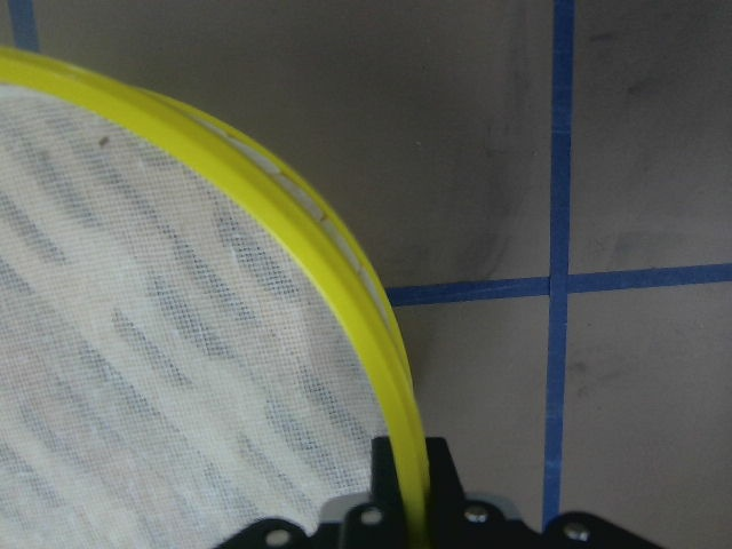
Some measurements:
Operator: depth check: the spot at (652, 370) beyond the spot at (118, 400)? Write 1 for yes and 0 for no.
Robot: 1
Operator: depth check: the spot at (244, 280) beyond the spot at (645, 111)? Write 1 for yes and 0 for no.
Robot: 0
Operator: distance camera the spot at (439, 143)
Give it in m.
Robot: The distance between the lens and the spot at (439, 143) is 0.254 metres.
